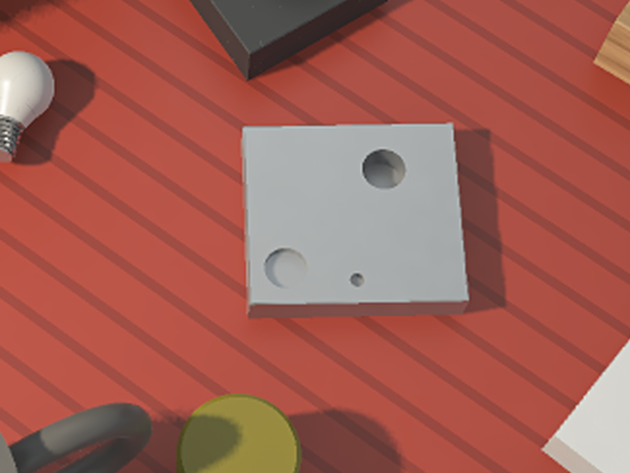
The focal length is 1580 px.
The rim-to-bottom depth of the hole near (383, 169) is 1.1 cm.
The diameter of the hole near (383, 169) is 1.4 cm.
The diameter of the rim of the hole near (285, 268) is 1.4 cm.
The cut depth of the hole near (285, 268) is 0.3 cm.
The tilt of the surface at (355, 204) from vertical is 90 deg.
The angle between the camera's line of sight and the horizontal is 68 deg.
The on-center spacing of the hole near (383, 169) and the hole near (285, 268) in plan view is 4.8 cm.
